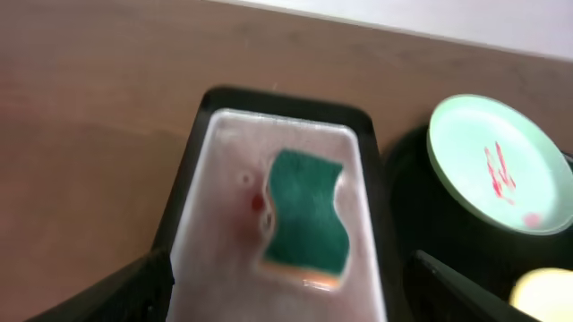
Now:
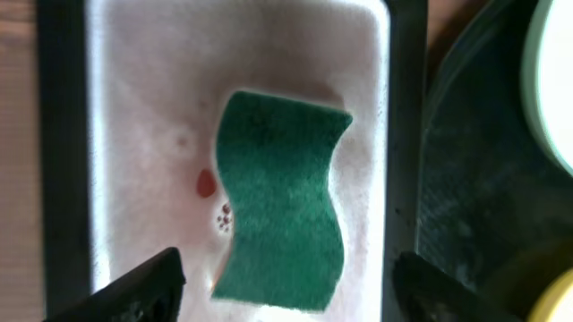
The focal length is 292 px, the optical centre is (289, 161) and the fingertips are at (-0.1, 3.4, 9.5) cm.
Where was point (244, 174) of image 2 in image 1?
[286, 186]
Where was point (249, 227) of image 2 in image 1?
[288, 216]
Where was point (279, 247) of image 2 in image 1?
[308, 229]
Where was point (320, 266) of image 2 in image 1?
[333, 244]
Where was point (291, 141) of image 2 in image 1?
[313, 172]
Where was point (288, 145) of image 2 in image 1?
[311, 174]
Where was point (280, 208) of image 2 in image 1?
[308, 205]
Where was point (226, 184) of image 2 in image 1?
[275, 192]
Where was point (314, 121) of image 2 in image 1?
[324, 167]
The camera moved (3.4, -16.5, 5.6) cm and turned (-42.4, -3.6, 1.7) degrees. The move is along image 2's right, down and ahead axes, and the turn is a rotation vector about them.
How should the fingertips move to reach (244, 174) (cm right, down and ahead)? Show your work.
Match in image 1: (286, 186)
Lens distortion: small
Without the rotation = (286, 186) rotated by (42.4, 3.6, -1.7) degrees = (304, -64)
Disparity in y = -64 - 174 = -238 px
Pixels from centre = -64 - 161 = -225 px
Depth = (focal length * move down - pixels from centre * move ahead) / disparity = (292 * (-16.5) - (-225) * 5.6) / (-238) = (-4818 - (-1260)) / (-238) = -3558 / (-238) = 14.9 cm
Right of the camera = (x - centre x) * depth / focal length = (244 - 289) * 14.9 / 292 = -2.3 cm
Down from the camera = (y - centre y) * depth / focal length = (174 - 161) * 14.9 / 292 = 0.7 cm
Offset = (right, down, depth) - fingertips = (-2.3, 0.7, 14.9) - (-0.1, 3.4, 9.5) = (-2.2, -2.7, 5.4) cm
Would the fingertips close on that exact spot? no
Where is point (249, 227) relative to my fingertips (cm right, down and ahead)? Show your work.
Match in image 1: (288, 216)
Lens distortion: small
Without the rotation = (288, 216) rotated by (42.4, 3.6, -1.7) degrees = (307, -20)
Disparity in y = -20 - 227 = -247 px
Pixels from centre = -20 - 161 = -181 px
Depth = (focal length * move down - pixels from centre * move ahead) / disparity = (292 * (-16.5) - (-181) * 5.6) / (-247) = (-4818 - (-1013.6)) / (-247) = -3804.4 / (-247) = 15.4 cm
Right of the camera = (x - centre x) * depth / focal length = (249 - 289) * 15.4 / 292 = -2.1 cm
Down from the camera = (y - centre y) * depth / focal length = (227 - 161) * 15.4 / 292 = 3.5 cm
Offset = (right, down, depth) - fingertips = (-2.1, 3.5, 15.4) - (-0.1, 3.4, 9.5) = (-2.0, 0.1, 5.9) cm
Would the fingertips close on that exact spot? no
